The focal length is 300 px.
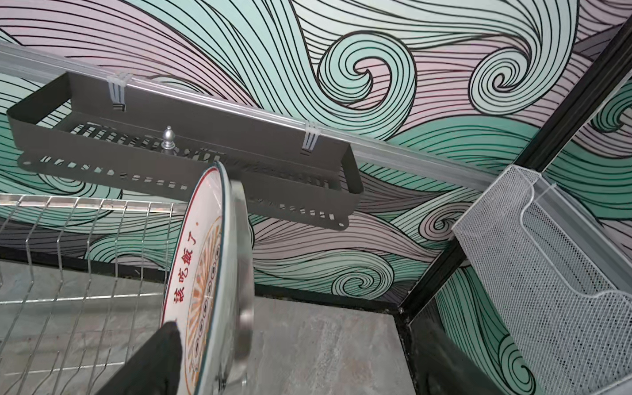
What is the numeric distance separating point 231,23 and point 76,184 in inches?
15.66

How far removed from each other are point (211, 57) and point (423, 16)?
29.4cm

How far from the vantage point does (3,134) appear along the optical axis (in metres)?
0.44

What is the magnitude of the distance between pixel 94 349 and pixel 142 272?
0.14 m

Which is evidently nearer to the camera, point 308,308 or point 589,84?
point 589,84

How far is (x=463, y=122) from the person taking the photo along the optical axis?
49.9 centimetres

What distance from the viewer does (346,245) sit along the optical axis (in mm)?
670

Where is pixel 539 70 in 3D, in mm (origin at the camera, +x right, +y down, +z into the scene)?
(331, -179, 454)

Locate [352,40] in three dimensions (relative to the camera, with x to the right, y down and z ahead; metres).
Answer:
(0.050, -0.205, 0.402)

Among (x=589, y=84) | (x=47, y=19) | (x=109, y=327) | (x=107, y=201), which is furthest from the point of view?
(x=109, y=327)

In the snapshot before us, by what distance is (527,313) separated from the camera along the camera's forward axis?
43.0cm

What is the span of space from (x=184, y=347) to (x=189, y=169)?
6.64 inches

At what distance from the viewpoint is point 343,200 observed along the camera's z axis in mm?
375

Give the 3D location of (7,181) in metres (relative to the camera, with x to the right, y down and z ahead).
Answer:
(-0.545, -0.026, 0.490)

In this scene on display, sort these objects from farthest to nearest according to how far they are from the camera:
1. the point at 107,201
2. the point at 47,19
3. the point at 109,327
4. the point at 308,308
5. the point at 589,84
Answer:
the point at 308,308 > the point at 109,327 > the point at 589,84 > the point at 47,19 > the point at 107,201

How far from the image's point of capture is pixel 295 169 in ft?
1.53

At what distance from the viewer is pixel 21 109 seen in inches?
11.42

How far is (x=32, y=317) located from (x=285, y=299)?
46.2 centimetres

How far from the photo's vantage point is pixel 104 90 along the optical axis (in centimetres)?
37.2

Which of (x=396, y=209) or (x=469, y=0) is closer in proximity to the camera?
(x=469, y=0)

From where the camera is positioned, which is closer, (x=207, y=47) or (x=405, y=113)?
(x=207, y=47)

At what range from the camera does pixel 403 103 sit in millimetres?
469

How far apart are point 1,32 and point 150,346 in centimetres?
51.8
